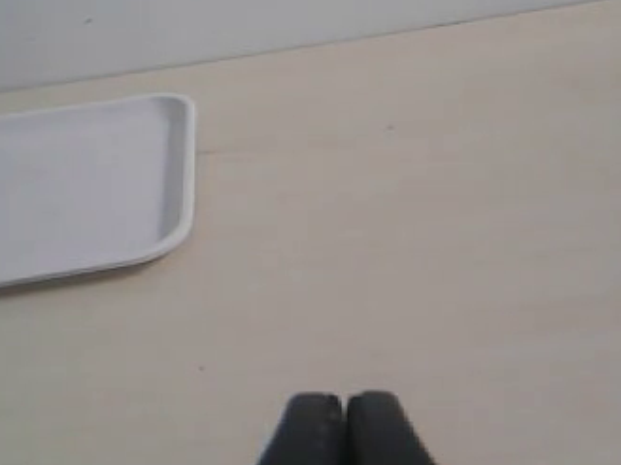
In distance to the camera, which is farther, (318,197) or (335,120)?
(335,120)

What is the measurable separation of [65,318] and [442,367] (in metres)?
0.185

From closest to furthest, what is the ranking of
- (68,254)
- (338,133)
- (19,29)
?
(68,254), (338,133), (19,29)

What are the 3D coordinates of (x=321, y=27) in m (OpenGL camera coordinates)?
(0.008, 0.153, -0.692)

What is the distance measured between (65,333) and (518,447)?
217 mm

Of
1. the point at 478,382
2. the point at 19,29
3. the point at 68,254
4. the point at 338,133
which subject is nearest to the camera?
the point at 478,382

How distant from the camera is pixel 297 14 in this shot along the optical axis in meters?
0.684

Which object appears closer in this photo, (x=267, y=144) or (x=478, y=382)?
(x=478, y=382)

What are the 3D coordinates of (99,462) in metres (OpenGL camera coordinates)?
(-0.083, -0.090, -0.374)

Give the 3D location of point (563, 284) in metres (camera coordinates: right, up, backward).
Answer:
(0.116, -0.024, -0.426)

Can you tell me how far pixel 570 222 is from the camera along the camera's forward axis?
0.464 meters

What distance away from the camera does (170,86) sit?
66.3 cm

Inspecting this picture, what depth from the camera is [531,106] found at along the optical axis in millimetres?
567

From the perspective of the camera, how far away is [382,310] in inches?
16.77

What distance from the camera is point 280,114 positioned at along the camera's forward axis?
0.604 m

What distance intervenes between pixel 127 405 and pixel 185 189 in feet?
0.524

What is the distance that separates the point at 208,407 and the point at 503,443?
121 mm

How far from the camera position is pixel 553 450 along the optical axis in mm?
348

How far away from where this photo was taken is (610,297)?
413 millimetres

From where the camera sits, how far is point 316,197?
51.3 centimetres

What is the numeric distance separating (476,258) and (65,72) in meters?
0.385

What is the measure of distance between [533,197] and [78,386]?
0.246 meters
